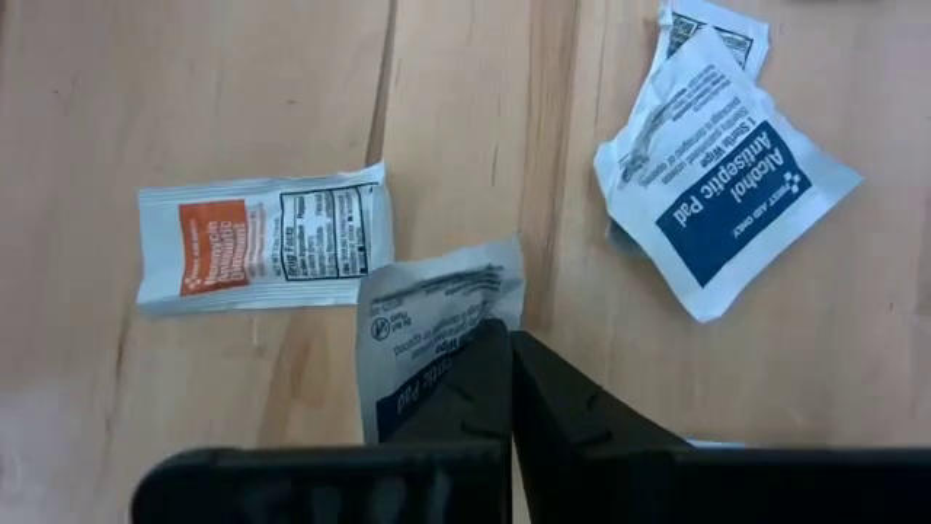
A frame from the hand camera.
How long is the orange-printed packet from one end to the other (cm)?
~5.9 centimeters
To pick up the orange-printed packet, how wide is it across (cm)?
~3.1 centimeters
